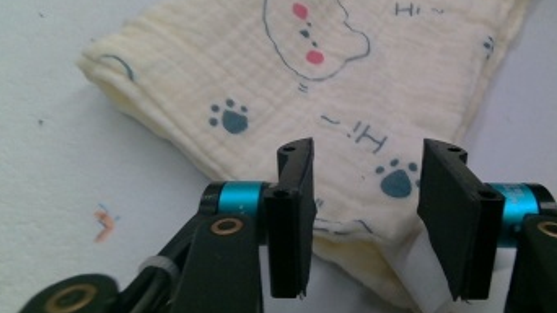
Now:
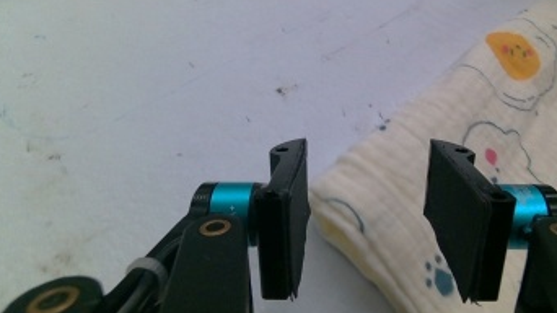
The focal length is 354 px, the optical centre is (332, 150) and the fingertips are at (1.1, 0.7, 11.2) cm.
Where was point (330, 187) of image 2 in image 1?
[102, 45]
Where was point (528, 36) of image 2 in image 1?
out of view
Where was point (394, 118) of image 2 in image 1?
out of view
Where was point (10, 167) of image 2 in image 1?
out of view
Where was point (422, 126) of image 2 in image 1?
out of view
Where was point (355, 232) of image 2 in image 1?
[124, 80]
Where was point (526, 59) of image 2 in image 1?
out of view
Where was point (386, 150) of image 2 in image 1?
[173, 8]
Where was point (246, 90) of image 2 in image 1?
out of view
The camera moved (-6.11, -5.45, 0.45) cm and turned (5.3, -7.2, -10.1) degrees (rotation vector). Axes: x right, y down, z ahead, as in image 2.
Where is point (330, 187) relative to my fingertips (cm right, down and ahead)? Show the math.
Same point in image 1: (102, 45)
Lens distortion: small
Without the rotation = (102, 45) rotated by (-5.3, 7.2, 10.1) degrees = (182, 54)
Disparity in x = 182 - 330 = -148 px
Pixels from centre = 182 - 332 = -150 px
Depth = (focal length * move right - pixels from centre * move ahead) / disparity = (354 * (-6.11) - (-150) * 0.45) / (-148) = (-2162.94 - (-67.5)) / (-148) = -2095.44 / (-148) = 14.2 cm
Right of the camera = (x - centre x) * depth / focal length = (330 - 332) * 14.2 / 354 = -0.1 cm
Down from the camera = (y - centre y) * depth / focal length = (187 - 150) * 14.2 / 354 = 1.5 cm
Offset = (right, down, depth) - fingertips = (-0.1, 1.5, 14.2) - (1.1, 0.7, 11.2) = (-1.2, 0.8, 3.0) cm
Is that point where the fingertips would close? no
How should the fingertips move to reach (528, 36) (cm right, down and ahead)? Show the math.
Same point in image 1: out of view, so can't triangulate
Depth by eye: about 21.6 cm
Right of the camera = (x - centre x) * depth / focal length = (528 - 332) * 21.6 / 354 = 12.0 cm
Down from the camera = (y - centre y) * depth / focal length = (36 - 150) * 21.6 / 354 = -7.0 cm
Offset = (right, down, depth) - fingertips = (12.0, -7.0, 21.6) - (1.1, 0.7, 11.2) = (10.9, -7.7, 10.4) cm
Is that point where the fingertips would close? no
